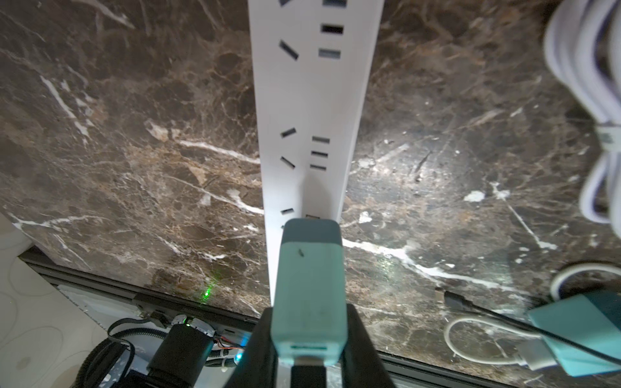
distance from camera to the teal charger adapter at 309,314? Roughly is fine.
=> about 7 centimeters
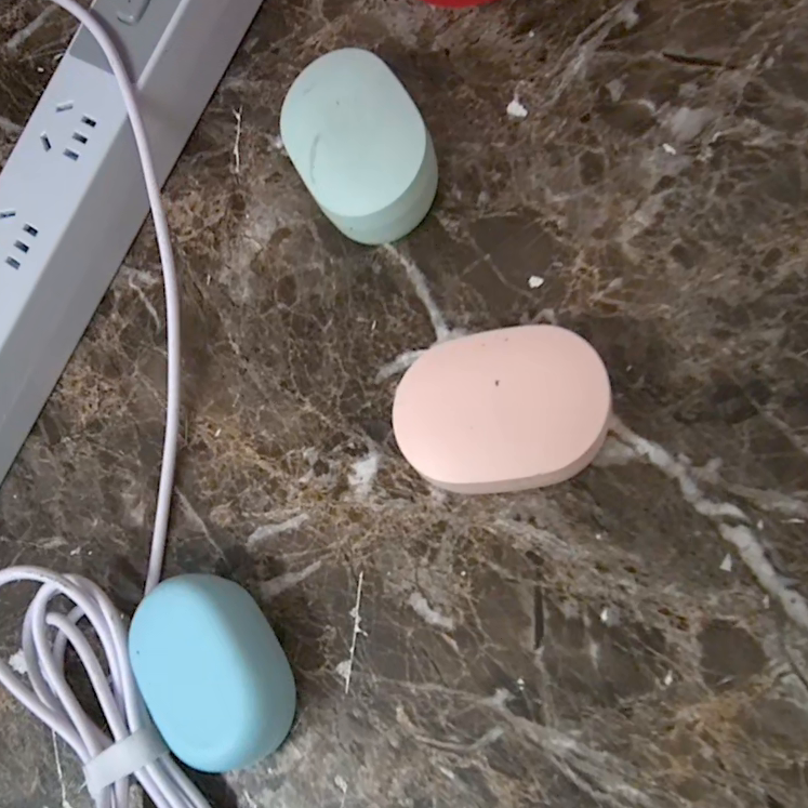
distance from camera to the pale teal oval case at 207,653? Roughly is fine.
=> about 22 centimeters
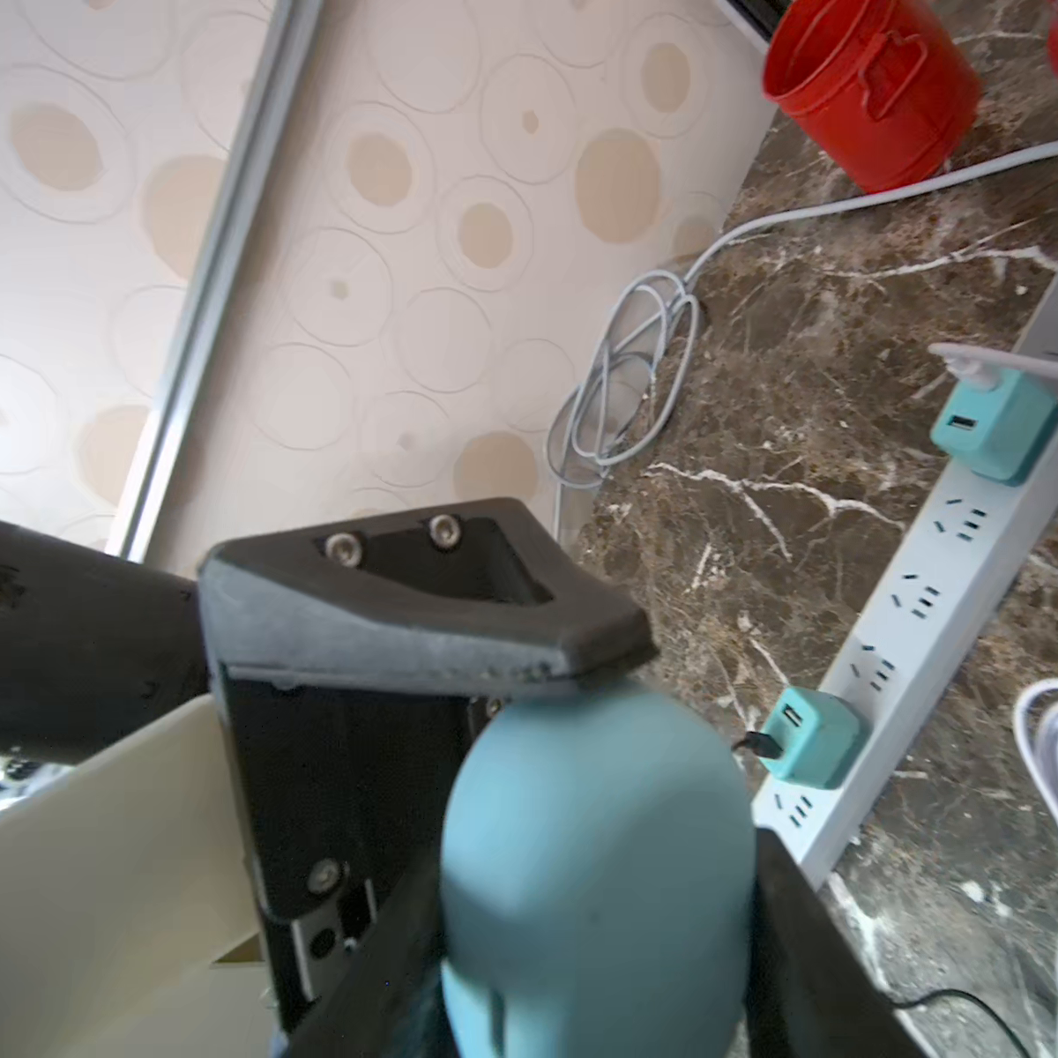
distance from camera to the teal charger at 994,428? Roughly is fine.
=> about 26 centimeters
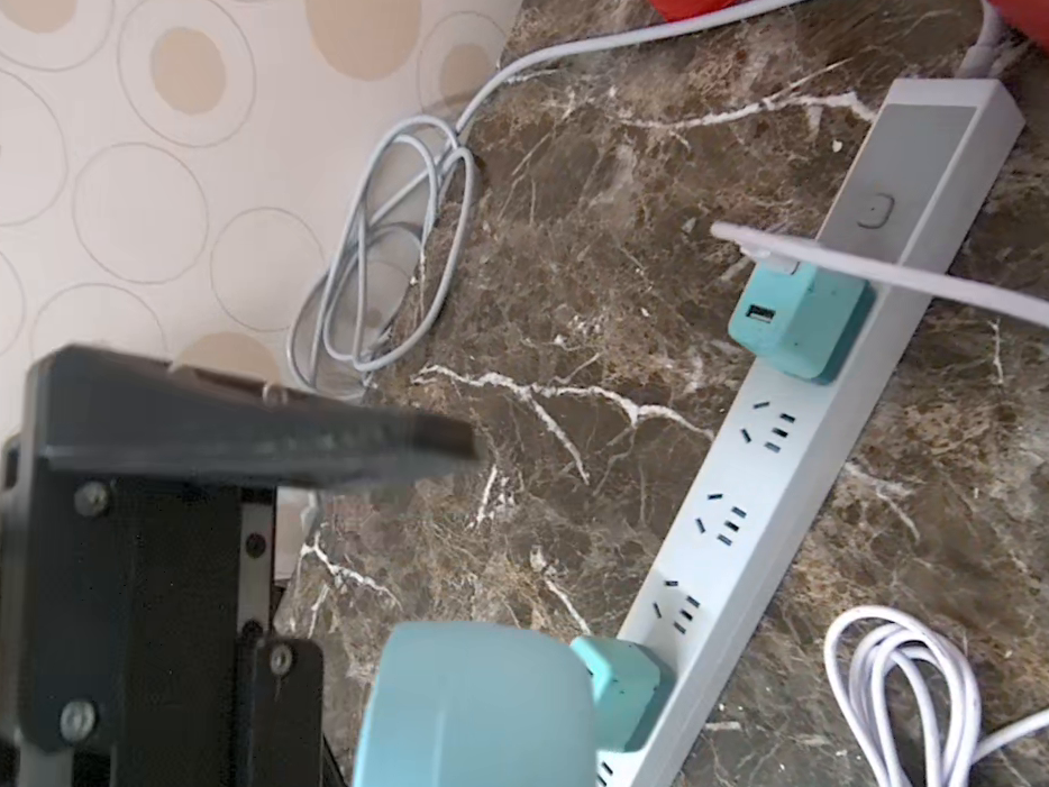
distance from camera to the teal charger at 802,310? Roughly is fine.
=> about 28 centimeters
